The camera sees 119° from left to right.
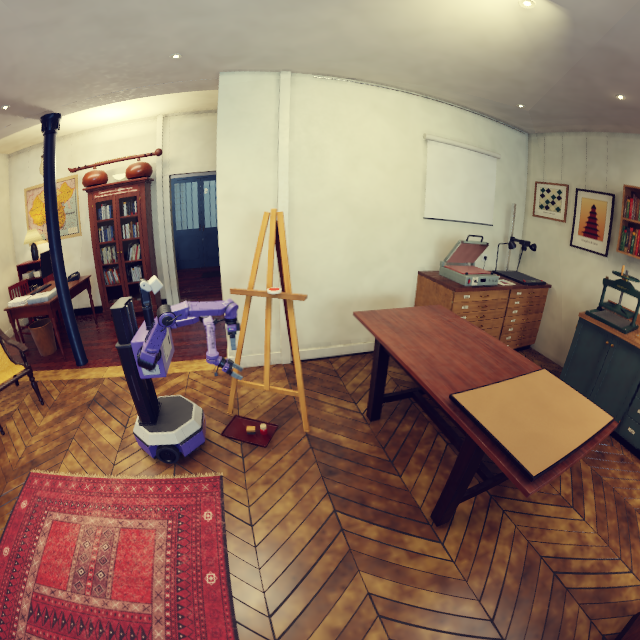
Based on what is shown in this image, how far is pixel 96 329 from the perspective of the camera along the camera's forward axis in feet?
11.917

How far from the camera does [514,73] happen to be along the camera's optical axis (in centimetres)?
144.3

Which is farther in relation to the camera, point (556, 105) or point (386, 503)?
point (556, 105)

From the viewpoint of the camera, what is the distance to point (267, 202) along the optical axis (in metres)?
2.444

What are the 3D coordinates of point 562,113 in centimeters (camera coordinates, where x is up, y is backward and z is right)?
(197.1, -181.9, 231.5)

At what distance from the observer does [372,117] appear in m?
2.361

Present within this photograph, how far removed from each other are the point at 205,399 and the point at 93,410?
1062 mm

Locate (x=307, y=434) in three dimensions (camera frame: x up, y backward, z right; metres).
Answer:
(-0.821, -2.111, -0.090)

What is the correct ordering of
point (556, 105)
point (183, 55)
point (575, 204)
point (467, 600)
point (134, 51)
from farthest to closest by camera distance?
point (575, 204)
point (556, 105)
point (183, 55)
point (134, 51)
point (467, 600)

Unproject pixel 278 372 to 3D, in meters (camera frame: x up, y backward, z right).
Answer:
(-0.497, -2.879, -0.393)

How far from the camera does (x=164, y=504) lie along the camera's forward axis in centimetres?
142.5

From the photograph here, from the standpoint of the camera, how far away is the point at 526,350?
3.284 metres

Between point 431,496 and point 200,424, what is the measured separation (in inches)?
60.70

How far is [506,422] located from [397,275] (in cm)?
214.7

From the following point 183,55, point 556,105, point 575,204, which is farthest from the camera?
point 575,204

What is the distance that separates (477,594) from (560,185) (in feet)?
12.601

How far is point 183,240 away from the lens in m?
6.679

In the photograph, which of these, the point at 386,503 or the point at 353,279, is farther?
the point at 353,279

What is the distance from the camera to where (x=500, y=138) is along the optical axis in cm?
272.9

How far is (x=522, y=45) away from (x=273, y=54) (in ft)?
5.631

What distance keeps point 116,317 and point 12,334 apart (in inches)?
169.68

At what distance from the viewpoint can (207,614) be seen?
0.865 m
